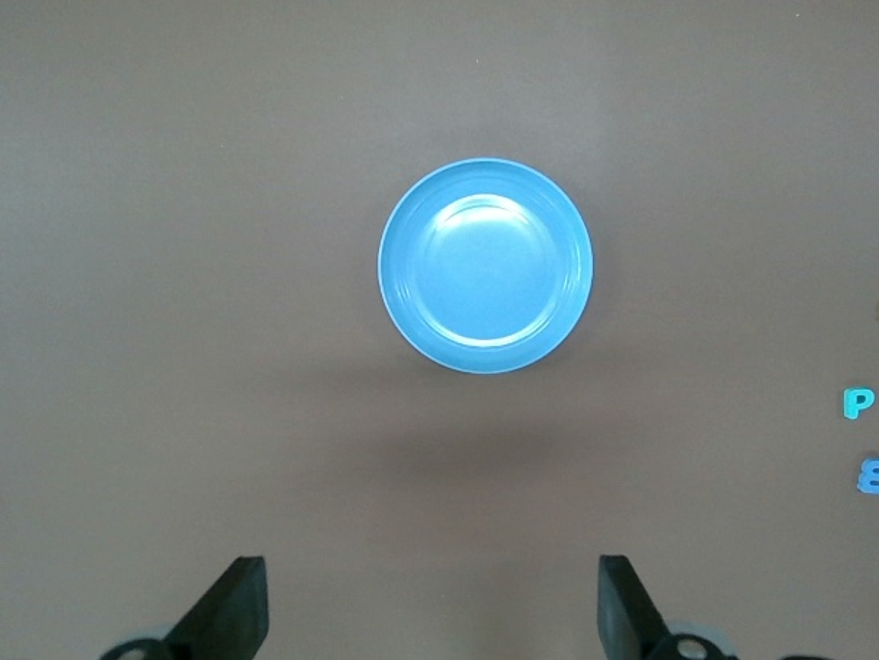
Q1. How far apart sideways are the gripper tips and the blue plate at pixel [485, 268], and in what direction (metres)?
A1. 0.025 m to the right

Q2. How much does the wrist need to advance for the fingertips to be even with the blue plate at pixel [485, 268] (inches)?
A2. 15.0 in

